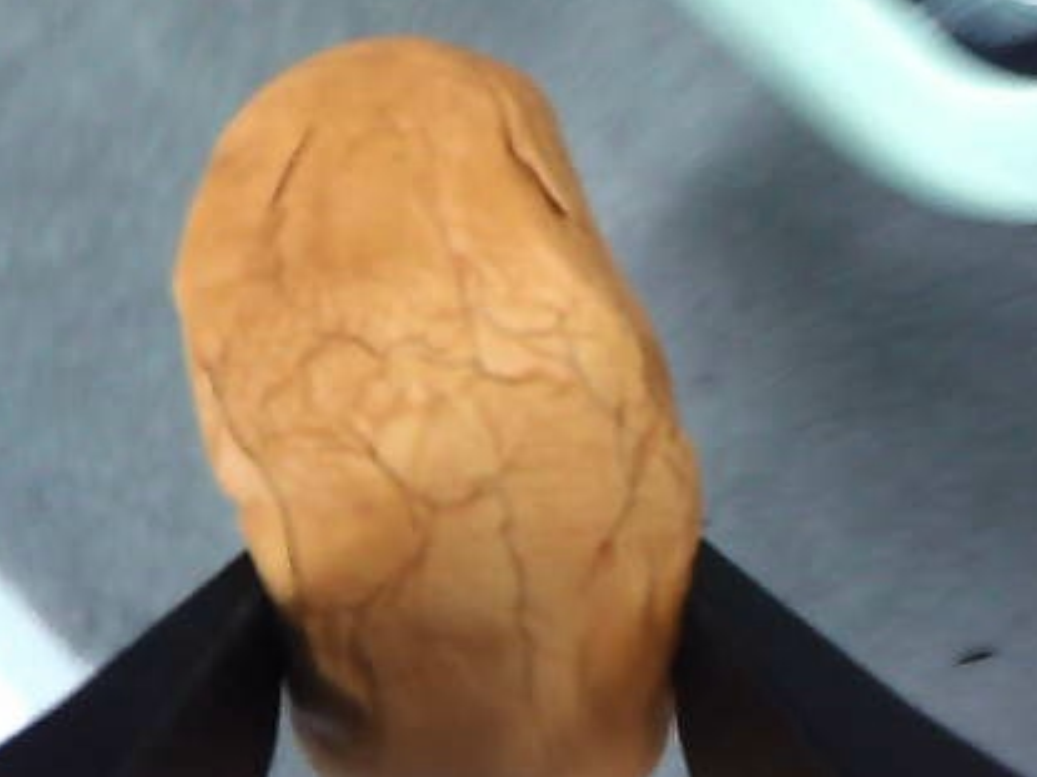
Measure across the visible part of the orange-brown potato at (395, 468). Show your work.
Actual size ≈ 4.4 cm
Endpoints: (238, 520), (668, 379)
Apparent size = sqrt((668 - 238)^2 + (520 - 379)^2) = 453 px
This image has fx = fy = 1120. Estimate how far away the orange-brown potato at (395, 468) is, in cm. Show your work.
Depth = focal length * actual size / apparent size = 1120 * 4.4 / 453 = 10.9 cm
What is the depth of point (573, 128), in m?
0.269
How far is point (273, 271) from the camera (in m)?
0.111
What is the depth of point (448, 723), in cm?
10.1
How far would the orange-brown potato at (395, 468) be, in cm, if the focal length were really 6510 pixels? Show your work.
Depth = focal length * actual size / apparent size = 6510 * 4.4 / 453 = 63.2 cm
